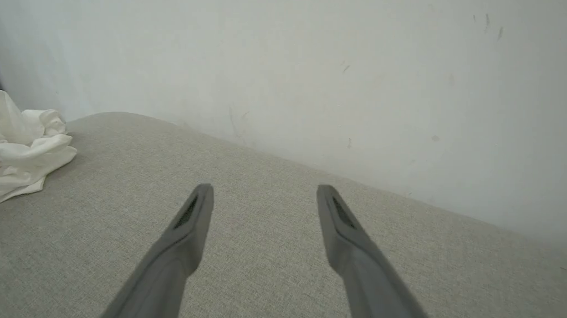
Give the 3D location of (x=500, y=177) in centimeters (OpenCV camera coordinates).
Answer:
(31.5, 2.7, 40.8)

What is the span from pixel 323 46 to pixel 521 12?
9.46 inches

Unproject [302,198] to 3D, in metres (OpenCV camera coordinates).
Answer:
(0.023, 0.049, 0.338)

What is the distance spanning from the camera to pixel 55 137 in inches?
13.44

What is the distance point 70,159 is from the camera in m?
0.368

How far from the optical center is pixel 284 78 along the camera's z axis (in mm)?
496

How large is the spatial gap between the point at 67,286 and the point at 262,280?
0.535ft

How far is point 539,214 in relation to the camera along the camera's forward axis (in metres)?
0.407

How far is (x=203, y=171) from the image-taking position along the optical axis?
1.213ft

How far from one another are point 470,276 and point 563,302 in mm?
82

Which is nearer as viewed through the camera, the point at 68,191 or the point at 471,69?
the point at 68,191

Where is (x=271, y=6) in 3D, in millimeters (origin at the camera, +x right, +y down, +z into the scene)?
(-20, -249, 442)

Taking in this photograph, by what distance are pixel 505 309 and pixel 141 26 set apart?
30.28 inches

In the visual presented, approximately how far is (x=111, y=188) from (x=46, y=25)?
85.4 cm

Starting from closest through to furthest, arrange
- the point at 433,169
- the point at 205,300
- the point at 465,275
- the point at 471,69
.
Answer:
the point at 205,300 < the point at 465,275 < the point at 471,69 < the point at 433,169

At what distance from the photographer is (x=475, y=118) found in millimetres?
385

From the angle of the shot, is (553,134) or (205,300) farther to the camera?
(553,134)

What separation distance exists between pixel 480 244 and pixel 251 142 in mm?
442

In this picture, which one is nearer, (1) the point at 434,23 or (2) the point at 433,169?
(1) the point at 434,23

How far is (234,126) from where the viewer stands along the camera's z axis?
618 millimetres

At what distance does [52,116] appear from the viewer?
1.307ft

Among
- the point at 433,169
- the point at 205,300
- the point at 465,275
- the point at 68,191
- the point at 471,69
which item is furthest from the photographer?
the point at 433,169

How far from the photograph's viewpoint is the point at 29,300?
20.1 centimetres
